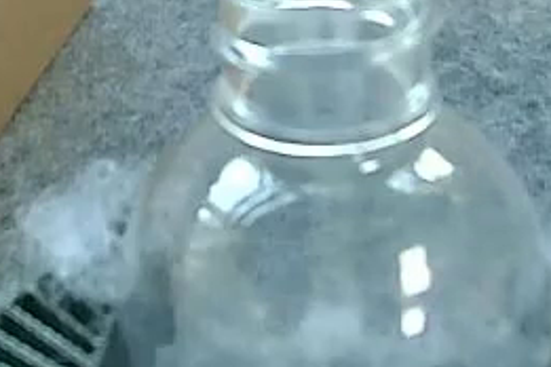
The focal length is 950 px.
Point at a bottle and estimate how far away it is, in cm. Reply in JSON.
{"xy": [340, 319], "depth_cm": 10.5}
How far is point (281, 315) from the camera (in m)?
0.107
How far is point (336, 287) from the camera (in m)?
0.105
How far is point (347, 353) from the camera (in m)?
0.105
